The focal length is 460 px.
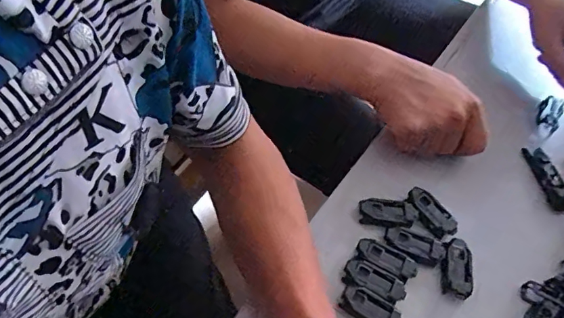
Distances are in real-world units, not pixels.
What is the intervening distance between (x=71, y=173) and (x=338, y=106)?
27.9 cm

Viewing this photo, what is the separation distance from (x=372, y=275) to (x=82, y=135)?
0.842 ft

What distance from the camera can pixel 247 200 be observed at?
1.091 ft

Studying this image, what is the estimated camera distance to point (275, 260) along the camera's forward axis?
12.67 inches

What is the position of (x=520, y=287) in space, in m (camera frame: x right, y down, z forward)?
(0.200, 0.108, 0.404)

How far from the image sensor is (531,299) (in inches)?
15.66

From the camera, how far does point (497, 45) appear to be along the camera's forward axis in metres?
0.660

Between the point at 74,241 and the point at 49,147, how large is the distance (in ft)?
0.193

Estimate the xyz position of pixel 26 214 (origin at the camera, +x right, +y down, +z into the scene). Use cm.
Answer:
(-12.8, 2.8, 22.3)

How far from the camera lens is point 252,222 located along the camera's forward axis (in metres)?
0.331

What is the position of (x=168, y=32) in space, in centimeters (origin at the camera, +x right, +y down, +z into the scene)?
(-6.6, -7.3, 26.2)

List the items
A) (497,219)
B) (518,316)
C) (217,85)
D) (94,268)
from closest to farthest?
(94,268) < (217,85) < (518,316) < (497,219)

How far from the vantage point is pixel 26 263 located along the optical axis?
235mm

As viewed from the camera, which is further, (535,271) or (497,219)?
(497,219)

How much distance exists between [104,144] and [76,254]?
67 millimetres

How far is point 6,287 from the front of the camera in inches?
9.12

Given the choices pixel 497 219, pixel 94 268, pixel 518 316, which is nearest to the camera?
pixel 94 268

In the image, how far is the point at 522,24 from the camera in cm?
61.4

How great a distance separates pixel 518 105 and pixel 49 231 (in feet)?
1.596

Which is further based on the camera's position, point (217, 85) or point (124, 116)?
point (217, 85)

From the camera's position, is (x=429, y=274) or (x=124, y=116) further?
(x=429, y=274)

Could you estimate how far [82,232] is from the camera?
0.249m

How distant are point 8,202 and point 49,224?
27 millimetres
